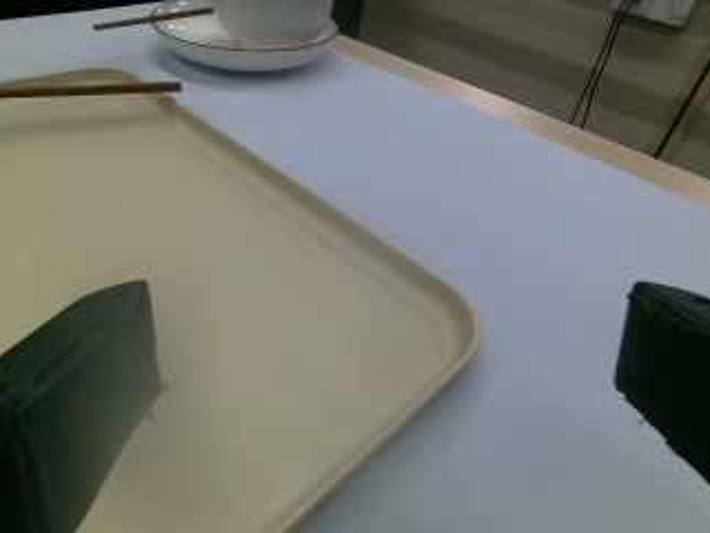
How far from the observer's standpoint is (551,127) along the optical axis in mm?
454

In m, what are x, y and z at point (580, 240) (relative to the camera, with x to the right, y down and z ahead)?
(0.136, -0.015, 0.295)

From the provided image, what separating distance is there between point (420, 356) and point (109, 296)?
0.156 meters

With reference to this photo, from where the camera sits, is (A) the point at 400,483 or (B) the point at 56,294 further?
(B) the point at 56,294

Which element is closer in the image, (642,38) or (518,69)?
(642,38)

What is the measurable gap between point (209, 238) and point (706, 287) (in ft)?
0.912

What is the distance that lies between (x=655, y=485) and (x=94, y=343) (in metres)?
0.202

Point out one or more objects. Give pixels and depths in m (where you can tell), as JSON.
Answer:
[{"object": "tray", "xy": [240, 276], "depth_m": 0.238}, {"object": "white bowl", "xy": [276, 16]}, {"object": "held chopstick", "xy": [52, 92], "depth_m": 0.321}, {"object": "white plate", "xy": [209, 45]}]

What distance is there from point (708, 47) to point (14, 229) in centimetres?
145.6

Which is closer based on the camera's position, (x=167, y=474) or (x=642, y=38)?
(x=167, y=474)

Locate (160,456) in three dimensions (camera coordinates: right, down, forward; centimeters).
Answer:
(-6.9, 6.7, 16.9)

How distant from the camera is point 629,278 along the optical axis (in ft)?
0.896

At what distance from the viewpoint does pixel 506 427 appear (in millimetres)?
195

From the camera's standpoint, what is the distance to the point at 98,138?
0.320 meters

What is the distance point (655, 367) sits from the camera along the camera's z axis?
0.274ft

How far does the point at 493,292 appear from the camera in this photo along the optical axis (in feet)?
0.830

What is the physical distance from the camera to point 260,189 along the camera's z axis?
293 mm

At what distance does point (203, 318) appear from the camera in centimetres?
21.6
